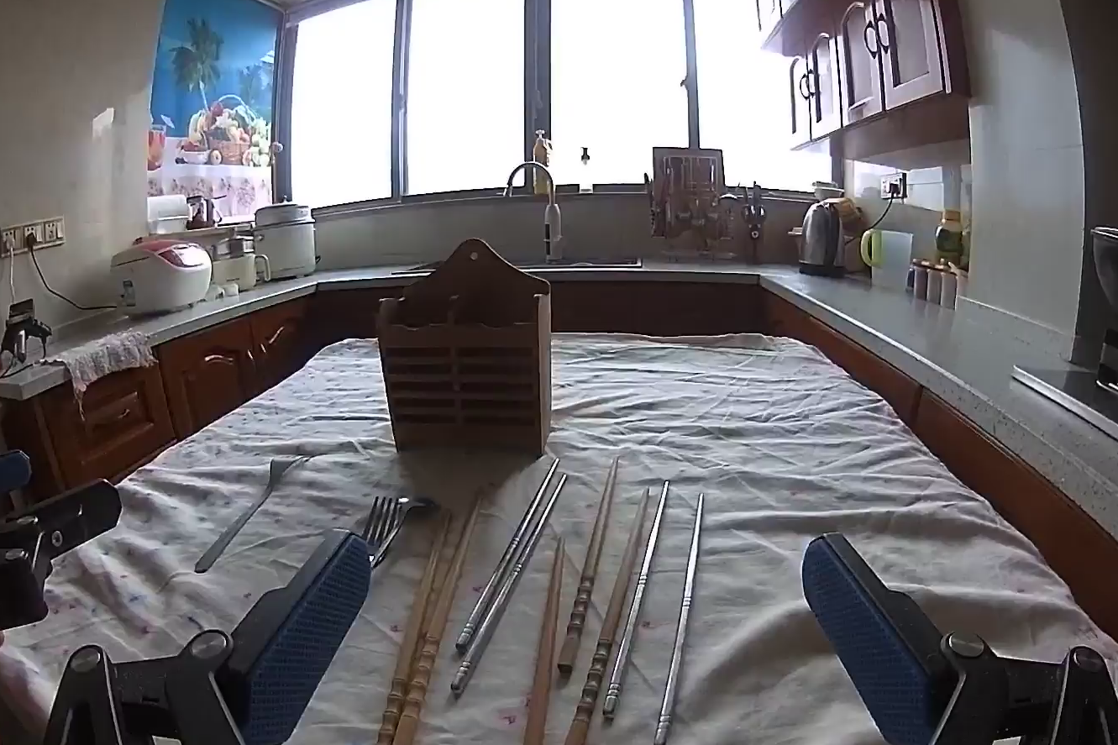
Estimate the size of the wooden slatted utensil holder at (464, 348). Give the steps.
Actual size ≈ 19.2 cm
Opposite edges: (464, 241), (464, 446)
Apparent size = 446 − 241 = 205 px
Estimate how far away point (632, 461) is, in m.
0.44
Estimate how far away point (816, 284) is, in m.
1.23
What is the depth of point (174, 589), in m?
0.24
